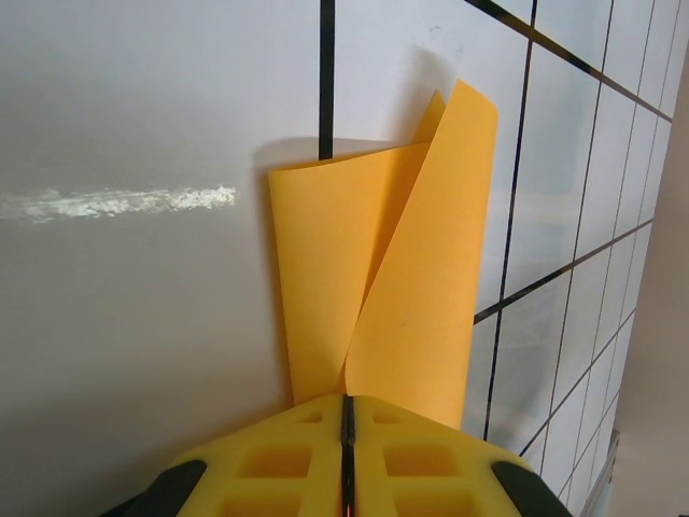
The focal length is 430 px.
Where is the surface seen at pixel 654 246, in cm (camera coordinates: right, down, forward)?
(38.2, -1.8, 51.7)

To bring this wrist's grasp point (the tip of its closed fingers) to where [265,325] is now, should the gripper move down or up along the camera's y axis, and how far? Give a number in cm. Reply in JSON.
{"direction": "up", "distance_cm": 2.2}

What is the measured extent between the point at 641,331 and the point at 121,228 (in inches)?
25.41

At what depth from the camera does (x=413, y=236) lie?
0.334 feet

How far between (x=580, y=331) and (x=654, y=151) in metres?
0.211

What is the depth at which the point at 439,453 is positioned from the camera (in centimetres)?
6.8

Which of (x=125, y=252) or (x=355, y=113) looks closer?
(x=125, y=252)

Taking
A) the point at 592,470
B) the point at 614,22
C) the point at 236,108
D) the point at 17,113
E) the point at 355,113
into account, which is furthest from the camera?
the point at 592,470

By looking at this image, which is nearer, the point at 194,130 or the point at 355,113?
the point at 194,130

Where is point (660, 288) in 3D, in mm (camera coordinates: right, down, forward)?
(394, 34, 523)

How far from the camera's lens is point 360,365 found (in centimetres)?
9.8

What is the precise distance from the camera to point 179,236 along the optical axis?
0.218 ft

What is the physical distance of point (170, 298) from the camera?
0.067 meters

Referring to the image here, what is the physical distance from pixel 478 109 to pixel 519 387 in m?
0.151

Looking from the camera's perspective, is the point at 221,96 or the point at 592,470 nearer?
the point at 221,96

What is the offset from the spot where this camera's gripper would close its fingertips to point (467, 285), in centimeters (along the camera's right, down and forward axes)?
(3.2, -2.7, 2.1)

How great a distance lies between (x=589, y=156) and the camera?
228mm

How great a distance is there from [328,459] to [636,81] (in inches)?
12.99

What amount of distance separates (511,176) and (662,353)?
531 mm

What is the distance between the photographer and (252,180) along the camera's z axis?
0.075m

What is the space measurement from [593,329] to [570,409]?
6.3 centimetres

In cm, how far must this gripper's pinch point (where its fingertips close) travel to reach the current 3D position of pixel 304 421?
1.9

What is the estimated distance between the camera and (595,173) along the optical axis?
0.800ft

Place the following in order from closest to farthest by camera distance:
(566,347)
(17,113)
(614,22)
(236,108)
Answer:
1. (17,113)
2. (236,108)
3. (614,22)
4. (566,347)

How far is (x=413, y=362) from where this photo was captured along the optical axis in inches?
4.20

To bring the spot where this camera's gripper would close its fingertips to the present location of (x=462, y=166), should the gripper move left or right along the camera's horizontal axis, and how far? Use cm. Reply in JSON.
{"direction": "right", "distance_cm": 2.9}

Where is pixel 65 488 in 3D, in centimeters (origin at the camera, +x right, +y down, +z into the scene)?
(-4.0, 3.3, 6.1)
